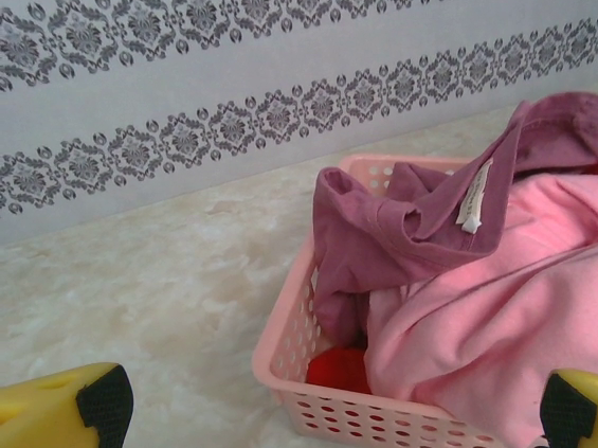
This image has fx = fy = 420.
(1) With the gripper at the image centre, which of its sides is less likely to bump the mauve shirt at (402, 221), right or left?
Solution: left
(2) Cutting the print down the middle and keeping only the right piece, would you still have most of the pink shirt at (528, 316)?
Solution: yes
